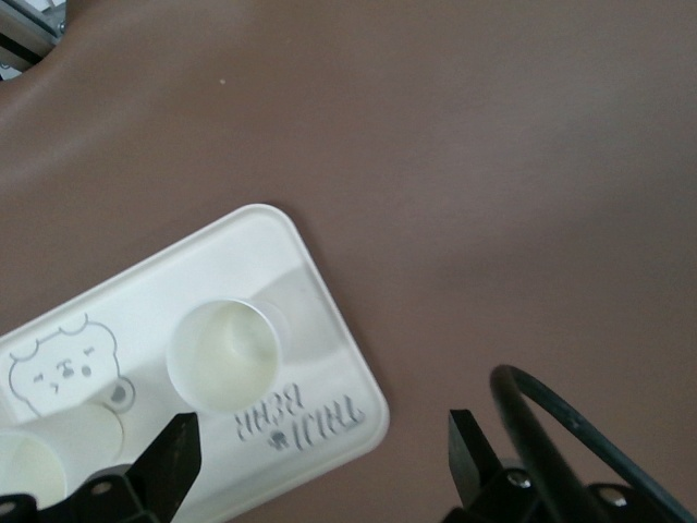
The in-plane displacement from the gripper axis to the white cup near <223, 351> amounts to 10 cm left and 4 cm down.
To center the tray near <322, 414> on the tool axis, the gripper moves 1 cm left and 9 cm down.
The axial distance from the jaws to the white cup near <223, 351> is 19 cm.
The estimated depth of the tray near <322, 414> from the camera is 35 cm.
